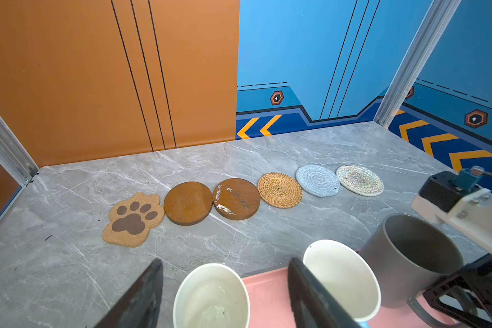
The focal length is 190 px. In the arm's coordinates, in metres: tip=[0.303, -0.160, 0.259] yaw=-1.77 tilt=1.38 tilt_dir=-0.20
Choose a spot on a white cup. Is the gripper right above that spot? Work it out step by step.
White cup: at (337, 266)
Going straight down, the gripper lands: below the image
Offset right in the image ≈ 0.162 m
Offset up in the image ≈ 0.081 m
Image right, in the arm's axes = (cos(yaw), sin(yaw)) = (cos(-1.77), sin(-1.77)) = (-0.198, -0.980)
Image up, in the arm's axes = (-sin(yaw), cos(yaw)) = (0.980, -0.198)
Move = offset right * image right + offset up * image up = 0.162 * (-0.198, -0.980) + 0.081 * (0.980, -0.198) = (0.047, -0.175) m
Target = tip + move = (0.303, -0.160) + (0.047, -0.175) = (0.350, -0.335) m
Distance to move = sqrt(0.047^2 + (-0.175)^2) = 0.181 m
Lined up (within 0.02 m)? 0.181 >= 0.02, so no
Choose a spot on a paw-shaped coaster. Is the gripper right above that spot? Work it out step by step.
Paw-shaped coaster: at (135, 215)
Going straight down, the gripper lands: below the image
Offset right in the image ≈ -0.180 m
Offset up in the image ≈ 0.214 m
Image right, in the arm's axes = (cos(yaw), sin(yaw)) = (cos(-1.77), sin(-1.77)) = (-0.198, -0.980)
Image up, in the arm's axes = (-sin(yaw), cos(yaw)) = (0.980, -0.198)
Move = offset right * image right + offset up * image up = -0.180 * (-0.198, -0.980) + 0.214 * (0.980, -0.198) = (0.245, 0.134) m
Target = tip + move = (0.303, -0.160) + (0.245, 0.134) = (0.548, -0.026) m
Distance to move = sqrt(0.245^2 + 0.134^2) = 0.279 m
Lined up (within 0.02 m)? 0.279 >= 0.02, so no
